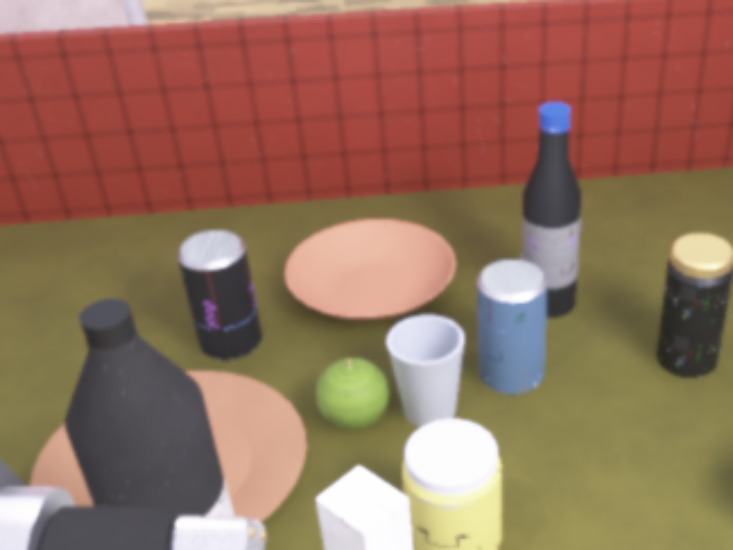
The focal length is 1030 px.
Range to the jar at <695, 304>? I'd estimate 94.9 centimetres.
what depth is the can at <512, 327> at 95.8 centimetres or so.
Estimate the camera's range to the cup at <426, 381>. Around 93.9 centimetres.
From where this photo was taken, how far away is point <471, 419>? Depth: 98.8 centimetres.
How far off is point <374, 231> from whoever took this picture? Roughly 122.7 centimetres.
